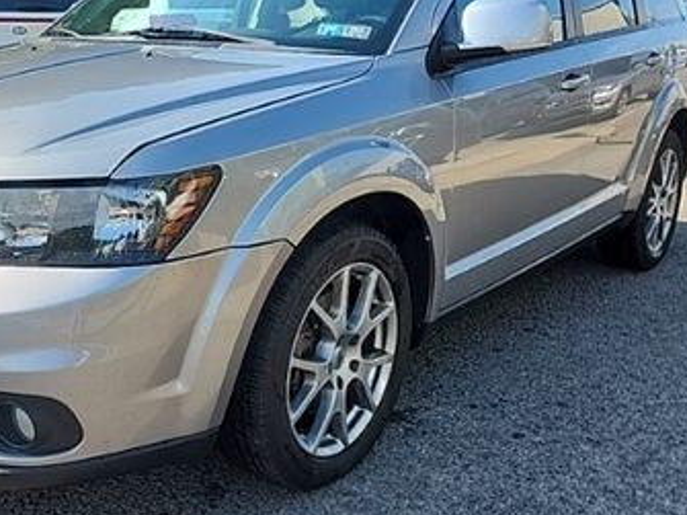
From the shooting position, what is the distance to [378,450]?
10.9 feet

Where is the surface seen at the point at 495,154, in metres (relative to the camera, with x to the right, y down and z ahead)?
(0.55, -0.37, 3.68)

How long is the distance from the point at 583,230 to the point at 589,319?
1.40 feet

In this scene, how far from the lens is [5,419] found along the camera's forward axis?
2.34m

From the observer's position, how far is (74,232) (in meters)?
2.32

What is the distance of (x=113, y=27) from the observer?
3874mm

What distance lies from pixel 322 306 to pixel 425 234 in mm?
528

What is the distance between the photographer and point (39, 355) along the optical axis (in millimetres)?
2252

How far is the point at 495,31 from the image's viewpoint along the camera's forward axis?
330 cm

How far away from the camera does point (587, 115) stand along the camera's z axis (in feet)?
14.5

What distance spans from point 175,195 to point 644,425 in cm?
205

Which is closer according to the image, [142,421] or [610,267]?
[142,421]

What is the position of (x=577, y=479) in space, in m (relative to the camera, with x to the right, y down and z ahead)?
(0.73, 0.70, 3.21)

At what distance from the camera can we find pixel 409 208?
10.7 ft

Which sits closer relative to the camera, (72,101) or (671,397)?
(72,101)

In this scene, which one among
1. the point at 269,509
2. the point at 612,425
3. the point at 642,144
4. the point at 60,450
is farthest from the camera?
the point at 642,144

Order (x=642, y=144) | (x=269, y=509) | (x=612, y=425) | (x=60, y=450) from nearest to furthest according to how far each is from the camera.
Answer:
(x=60, y=450)
(x=269, y=509)
(x=612, y=425)
(x=642, y=144)

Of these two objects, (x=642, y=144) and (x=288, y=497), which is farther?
(x=642, y=144)

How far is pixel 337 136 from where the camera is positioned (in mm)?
2902

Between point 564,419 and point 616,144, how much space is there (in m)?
1.69

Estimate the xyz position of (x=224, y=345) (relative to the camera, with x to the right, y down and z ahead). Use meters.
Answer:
(-0.31, 0.23, 2.56)

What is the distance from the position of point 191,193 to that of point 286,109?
464 mm

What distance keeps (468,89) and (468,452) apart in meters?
1.24
